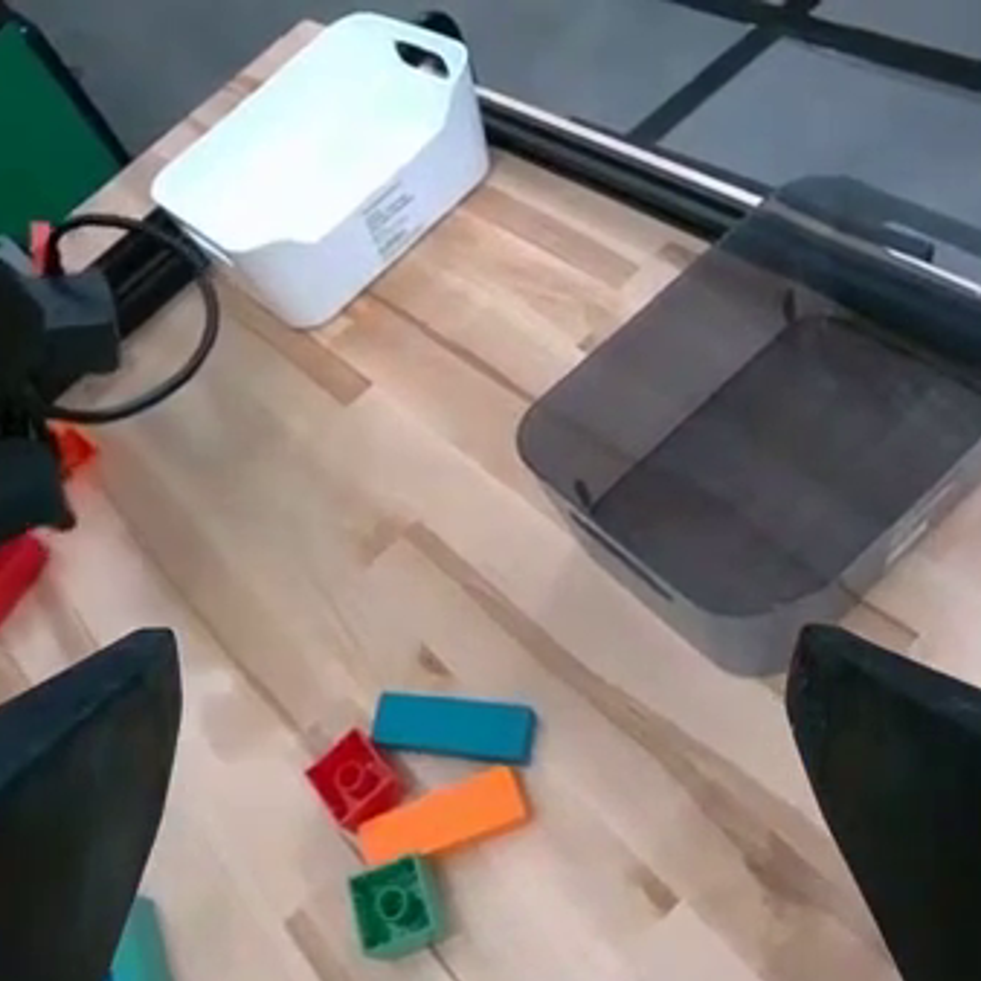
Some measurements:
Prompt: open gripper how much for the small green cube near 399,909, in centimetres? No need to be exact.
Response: Approximately 4 cm.

